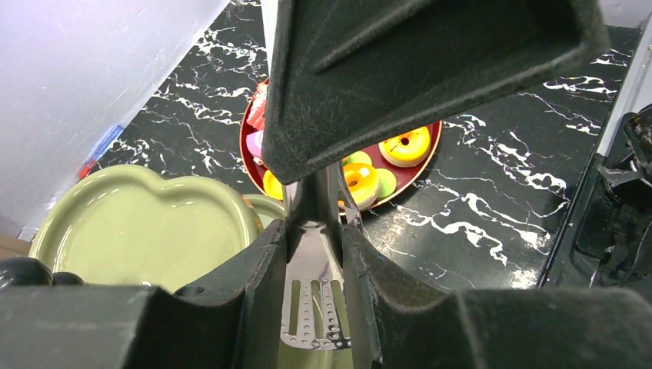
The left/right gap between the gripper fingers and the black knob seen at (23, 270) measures 13.5 cm left.
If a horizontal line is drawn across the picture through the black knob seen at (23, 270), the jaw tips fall above it.
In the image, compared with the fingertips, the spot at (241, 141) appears higher.
